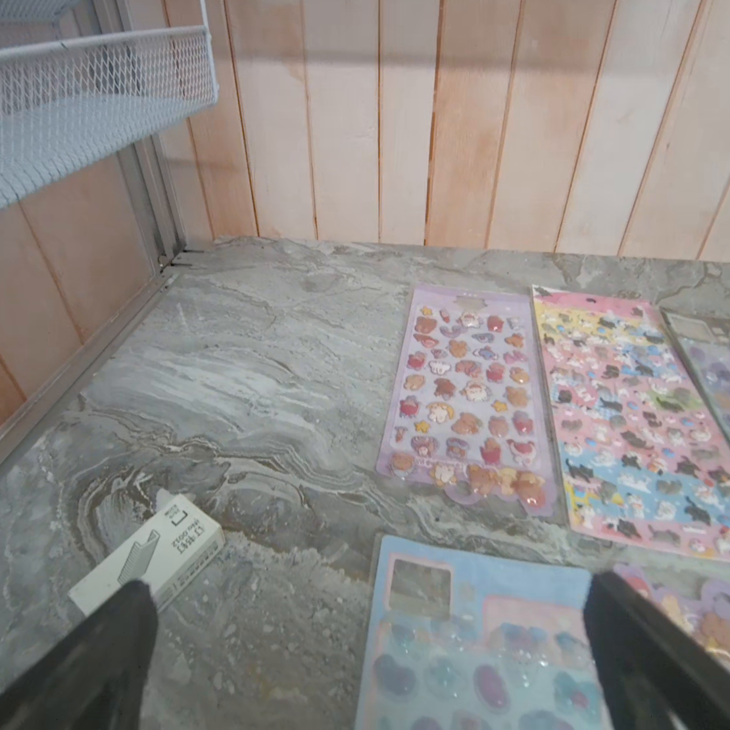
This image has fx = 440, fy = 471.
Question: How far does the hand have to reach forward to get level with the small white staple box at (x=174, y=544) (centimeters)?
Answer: 7.6 cm

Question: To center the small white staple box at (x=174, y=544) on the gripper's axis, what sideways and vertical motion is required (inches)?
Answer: 3.5 in to the left; 3.0 in down

